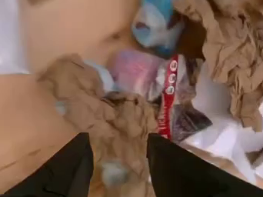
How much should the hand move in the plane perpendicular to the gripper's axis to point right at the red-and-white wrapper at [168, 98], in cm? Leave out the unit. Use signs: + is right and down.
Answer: [3.6, -0.1]
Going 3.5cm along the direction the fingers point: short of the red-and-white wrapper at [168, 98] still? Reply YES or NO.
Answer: YES.
